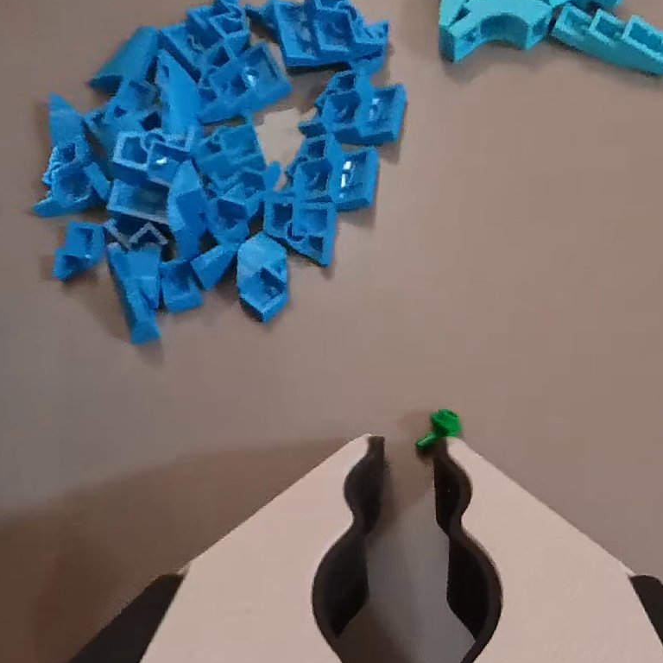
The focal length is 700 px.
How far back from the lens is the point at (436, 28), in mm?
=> 208 mm.
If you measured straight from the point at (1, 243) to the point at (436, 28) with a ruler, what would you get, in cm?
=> 12.4 cm.
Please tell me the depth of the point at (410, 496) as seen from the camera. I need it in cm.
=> 14.8 cm.
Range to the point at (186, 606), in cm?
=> 8.7 cm.
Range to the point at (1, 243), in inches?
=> 7.6 in.
